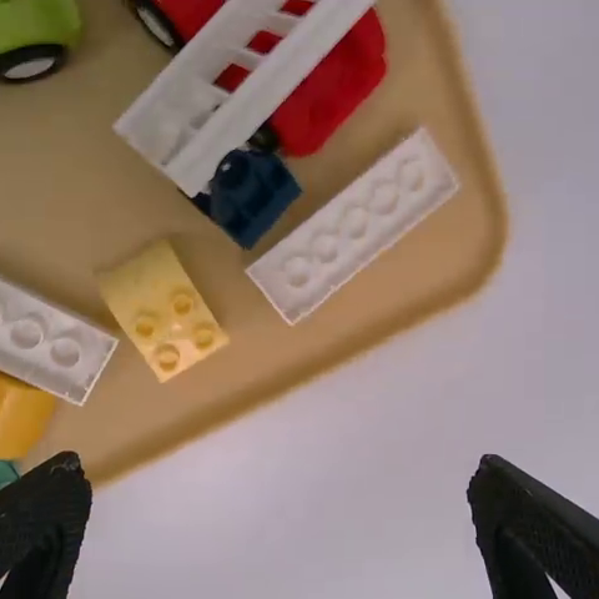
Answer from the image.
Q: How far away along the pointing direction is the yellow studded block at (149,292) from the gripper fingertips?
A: The yellow studded block at (149,292): 0.102 meters.
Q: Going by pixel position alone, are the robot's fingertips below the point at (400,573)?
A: No.
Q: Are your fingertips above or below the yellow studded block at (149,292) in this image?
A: In the image, the fingertips are below the yellow studded block at (149,292).
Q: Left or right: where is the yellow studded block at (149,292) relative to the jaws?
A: I'd say left.
